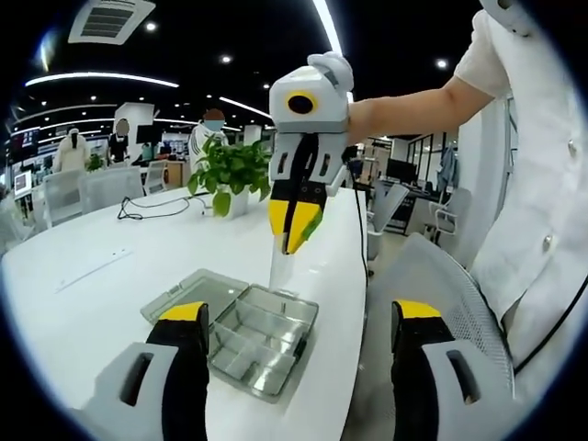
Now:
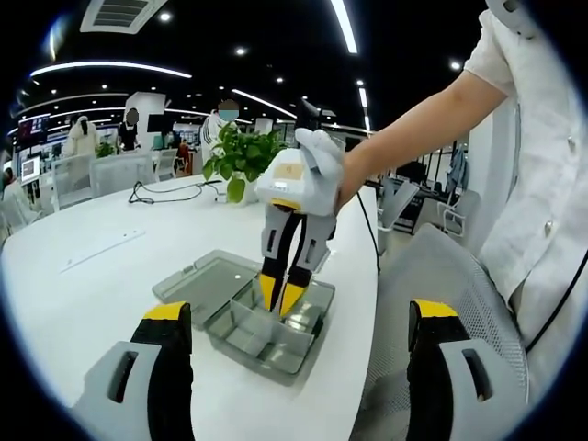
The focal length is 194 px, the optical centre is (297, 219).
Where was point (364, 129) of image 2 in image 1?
hidden
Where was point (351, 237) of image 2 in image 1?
[340, 245]
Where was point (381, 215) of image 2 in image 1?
[372, 218]
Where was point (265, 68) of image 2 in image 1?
[251, 75]
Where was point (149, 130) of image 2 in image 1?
[138, 141]
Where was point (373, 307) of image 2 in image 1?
[360, 321]
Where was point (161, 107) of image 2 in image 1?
[150, 117]
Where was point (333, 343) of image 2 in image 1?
[319, 360]
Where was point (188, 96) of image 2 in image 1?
[177, 105]
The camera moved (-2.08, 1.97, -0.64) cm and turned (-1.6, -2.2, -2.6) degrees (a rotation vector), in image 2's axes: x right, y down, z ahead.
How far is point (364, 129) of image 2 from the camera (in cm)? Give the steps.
Same point in image 1: hidden, so can't triangulate
Estimated depth: about 524.4 cm
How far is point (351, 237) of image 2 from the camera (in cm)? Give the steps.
Same point in image 1: (340, 245)
Lens distortion: small
Without the rotation = (340, 245) rotated by (1.6, 2.2, 2.6) degrees = (347, 242)
Shift in y = 242 - 237 = 5 px, too small to triangulate
Estimated depth: about 57.4 cm
